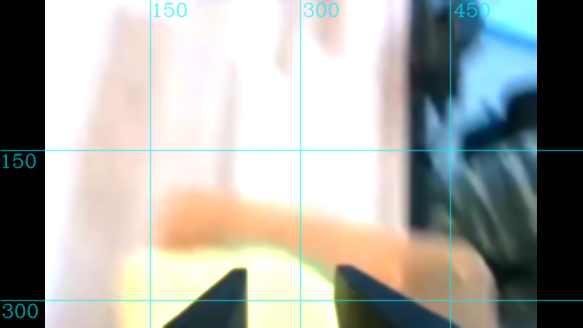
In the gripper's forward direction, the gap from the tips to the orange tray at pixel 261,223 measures 15.5cm.
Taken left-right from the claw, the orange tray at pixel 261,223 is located 0.4cm left.
